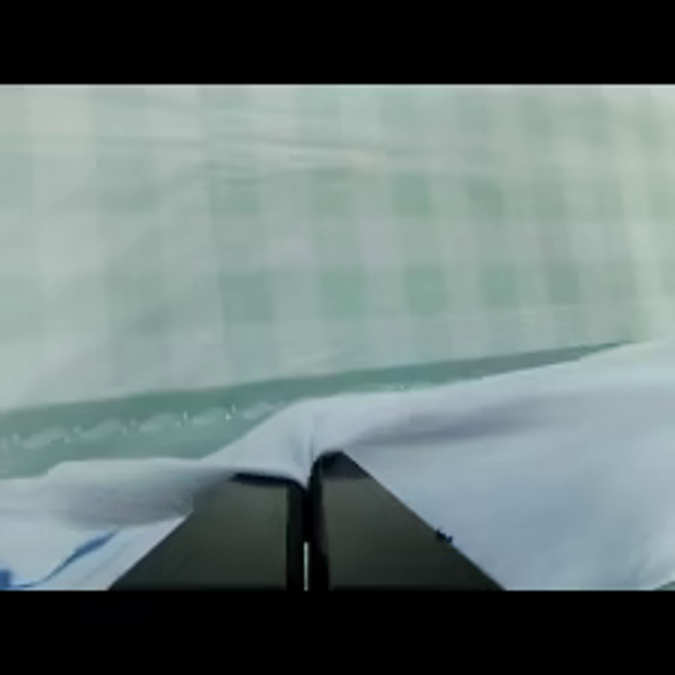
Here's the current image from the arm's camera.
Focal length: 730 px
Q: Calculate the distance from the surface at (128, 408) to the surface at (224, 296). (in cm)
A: 10.1 cm
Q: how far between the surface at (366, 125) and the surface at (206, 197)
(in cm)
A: 15.7 cm
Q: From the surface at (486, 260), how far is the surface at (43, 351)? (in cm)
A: 36.3 cm
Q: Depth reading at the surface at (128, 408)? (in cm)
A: 44.9 cm
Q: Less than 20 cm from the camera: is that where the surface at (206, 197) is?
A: No
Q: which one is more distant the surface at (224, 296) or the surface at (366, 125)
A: The surface at (366, 125)
